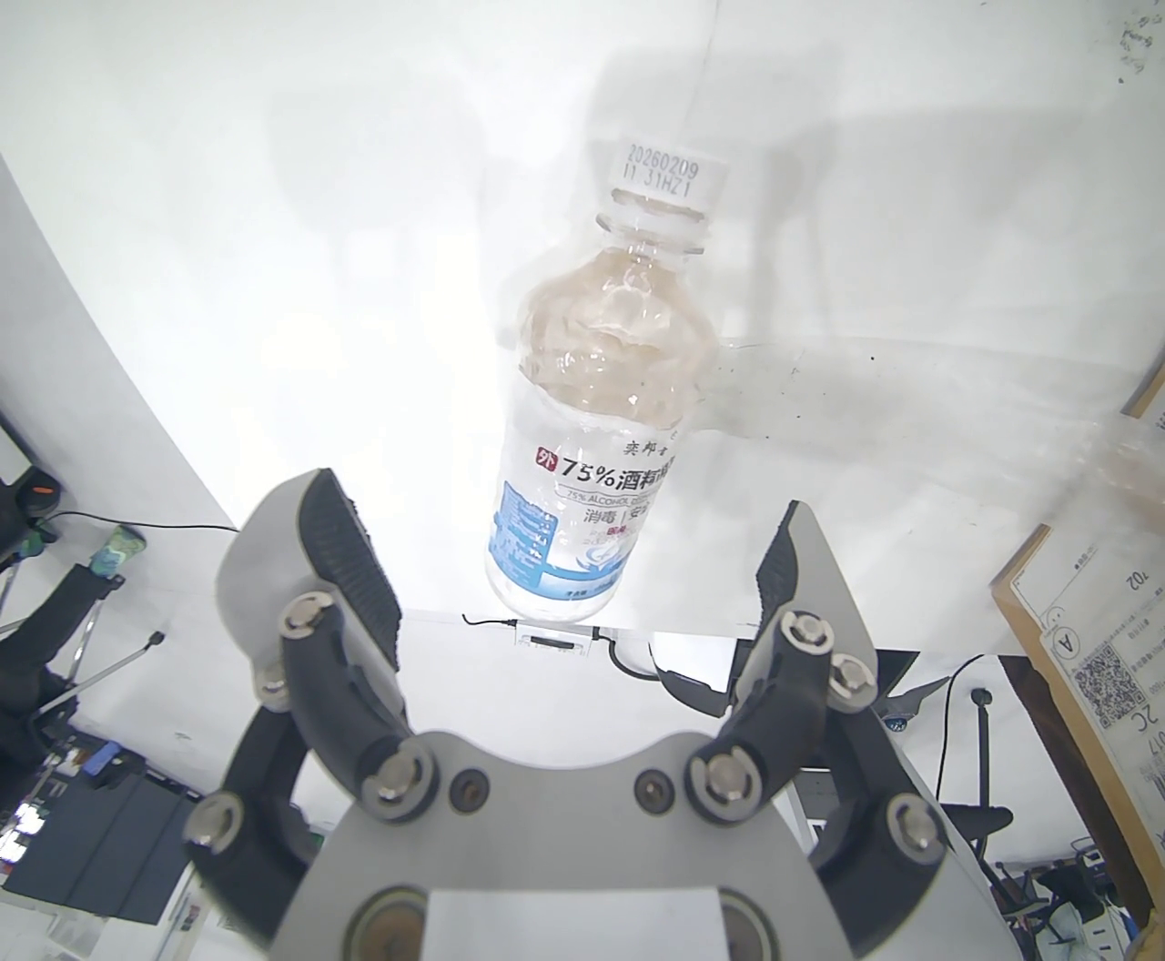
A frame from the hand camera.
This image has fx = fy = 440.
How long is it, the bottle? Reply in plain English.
The overall length of the bottle works out to 0.166 m.

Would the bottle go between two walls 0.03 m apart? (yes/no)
No.

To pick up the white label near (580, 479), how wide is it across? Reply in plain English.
The white label near (580, 479) is roughly 0.054 m across.

